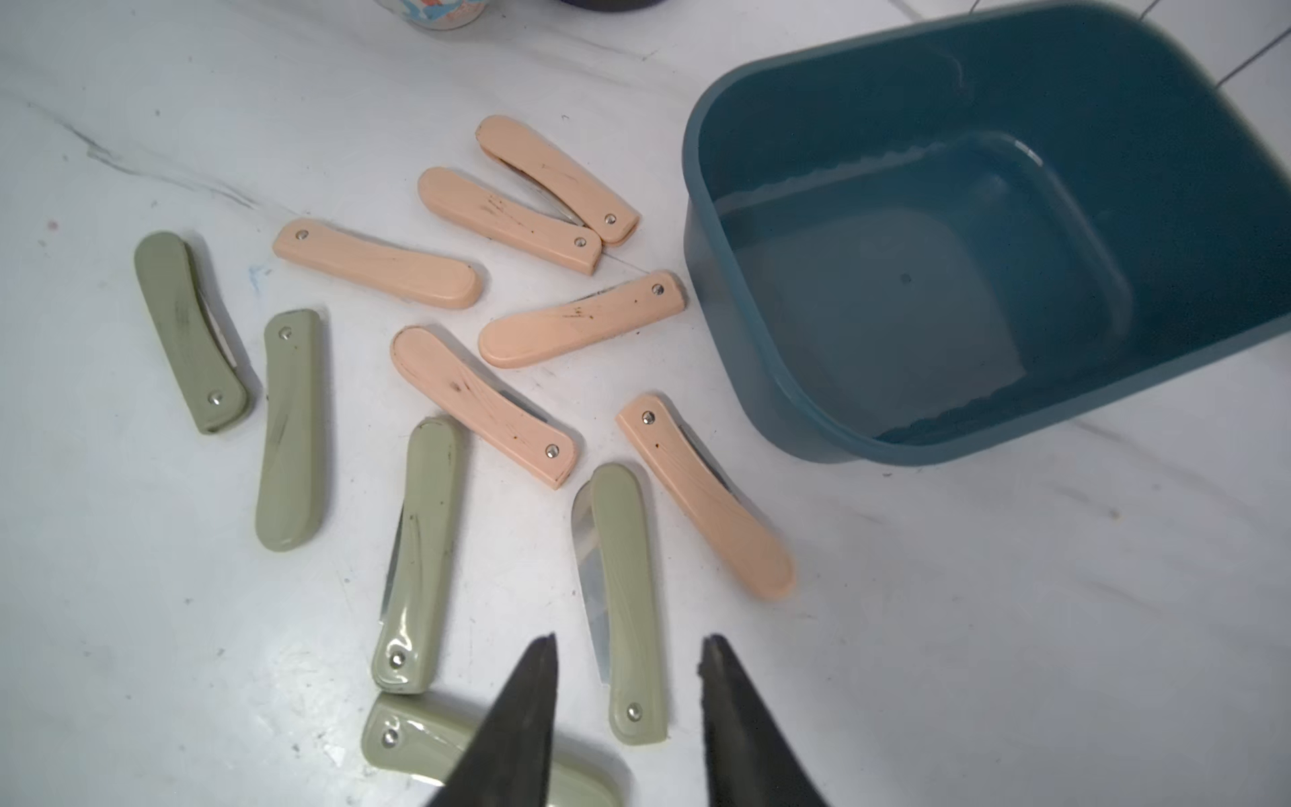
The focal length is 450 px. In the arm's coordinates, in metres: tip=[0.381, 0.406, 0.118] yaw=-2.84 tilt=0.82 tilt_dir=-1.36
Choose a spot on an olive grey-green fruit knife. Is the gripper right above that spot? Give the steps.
Olive grey-green fruit knife: at (405, 657)
Spot straight below the gripper: (609, 623)
Error right in the picture ≈ -0.077 m
Error up in the picture ≈ -0.011 m
Picture right, in the arm's axes = (cos(yaw), sin(yaw)) = (cos(-2.84), sin(-2.84)) = (-0.955, -0.297)
Picture up, in the arm's axes = (-sin(yaw), cos(yaw)) = (0.297, -0.955)
Move = error right × picture right + error up × picture up = -0.077 × (-0.955, -0.297) + (-0.011) × (0.297, -0.955) = (0.070, 0.033) m
Target = tip + move = (0.381, 0.406) + (0.070, 0.033) = (0.451, 0.439) m
Length of the move = √(0.070² + 0.033²) = 0.077 m
Lined up (within 0.02 m)? 0.077 ≥ 0.02, so no
